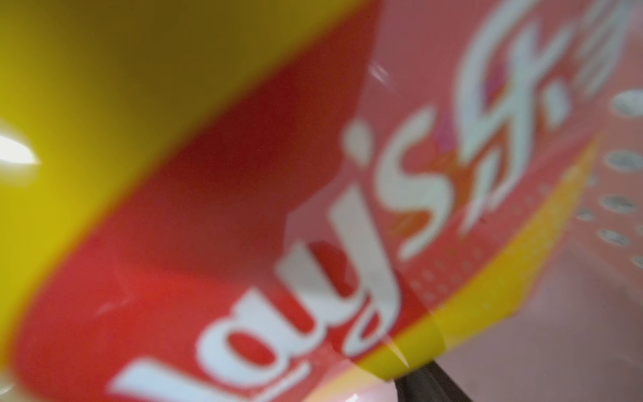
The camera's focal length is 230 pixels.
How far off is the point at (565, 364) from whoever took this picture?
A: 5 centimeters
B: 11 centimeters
B: 11 centimeters
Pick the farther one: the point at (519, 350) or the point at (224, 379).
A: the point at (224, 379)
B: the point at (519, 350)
B: the point at (519, 350)
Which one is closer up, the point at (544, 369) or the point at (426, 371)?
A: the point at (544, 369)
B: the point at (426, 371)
B: the point at (426, 371)
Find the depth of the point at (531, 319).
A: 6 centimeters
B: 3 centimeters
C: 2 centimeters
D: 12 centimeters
D: 12 centimeters
